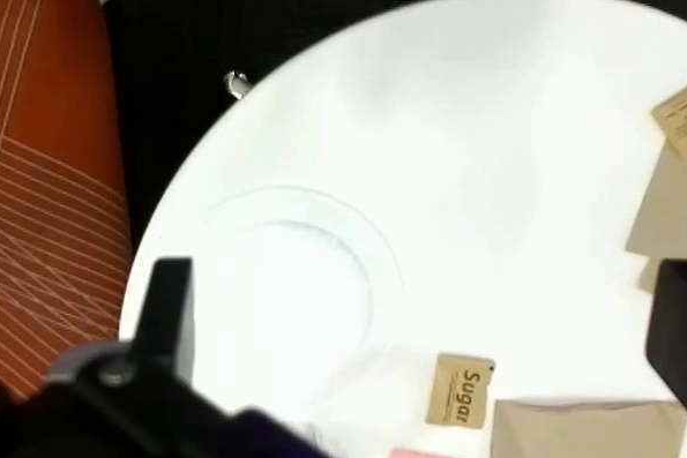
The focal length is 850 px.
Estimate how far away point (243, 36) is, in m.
1.234
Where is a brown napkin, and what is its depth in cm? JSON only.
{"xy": [554, 438], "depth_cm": 70.2}
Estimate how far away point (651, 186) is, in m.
0.641
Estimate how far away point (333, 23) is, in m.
1.237
